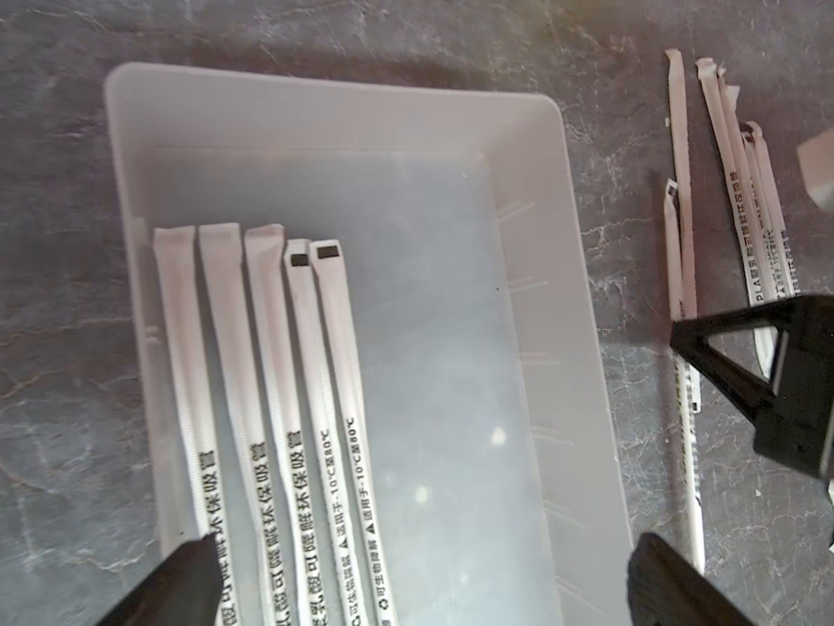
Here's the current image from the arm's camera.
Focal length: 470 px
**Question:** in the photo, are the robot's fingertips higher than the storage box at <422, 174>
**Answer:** No

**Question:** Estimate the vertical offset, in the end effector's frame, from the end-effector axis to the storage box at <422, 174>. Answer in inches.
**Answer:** 1 inch up

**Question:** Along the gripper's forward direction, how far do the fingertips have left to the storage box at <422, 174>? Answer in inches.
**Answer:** Around 7 inches

